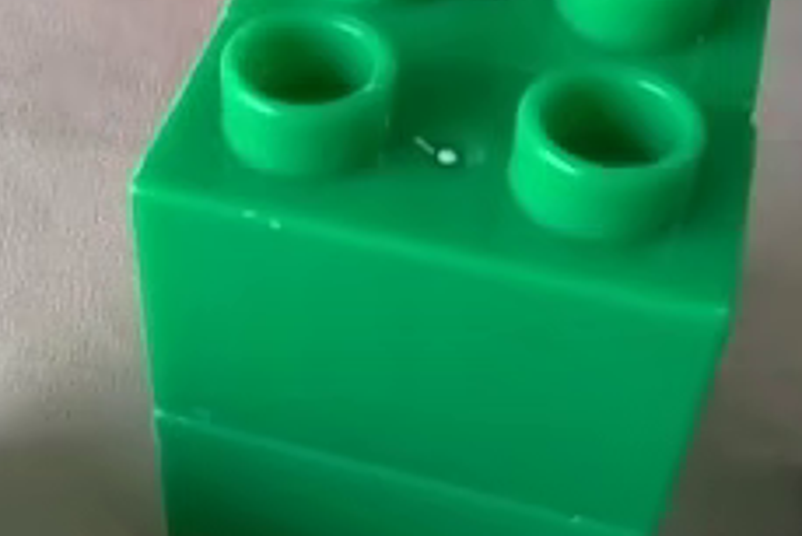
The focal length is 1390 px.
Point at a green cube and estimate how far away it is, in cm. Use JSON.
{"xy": [443, 187], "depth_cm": 7.2}
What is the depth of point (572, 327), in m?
0.07
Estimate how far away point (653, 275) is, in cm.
6.8
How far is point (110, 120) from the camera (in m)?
0.13
